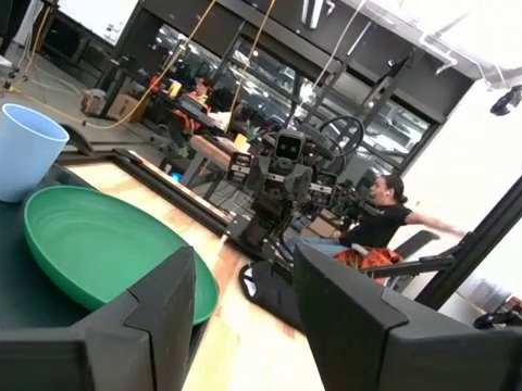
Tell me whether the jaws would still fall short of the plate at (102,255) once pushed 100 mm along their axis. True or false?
True.
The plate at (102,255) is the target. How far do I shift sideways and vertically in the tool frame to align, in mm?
Left: 142 mm, down: 157 mm.
